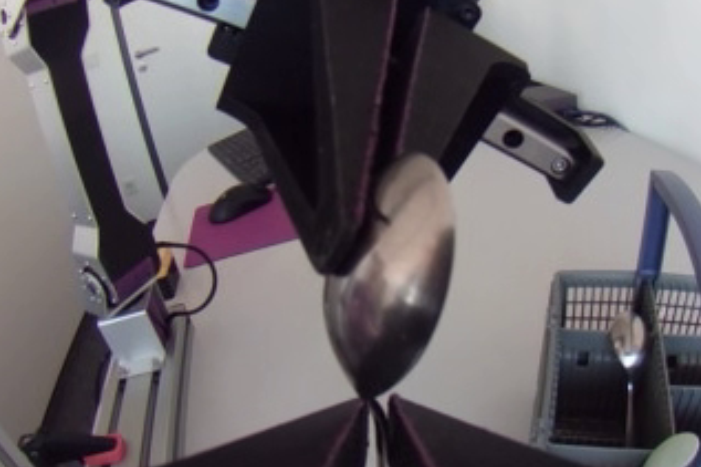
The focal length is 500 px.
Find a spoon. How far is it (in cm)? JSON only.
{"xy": [388, 302], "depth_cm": 7.3}
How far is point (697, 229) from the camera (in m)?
0.208
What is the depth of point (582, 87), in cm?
109.4
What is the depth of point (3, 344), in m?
1.410
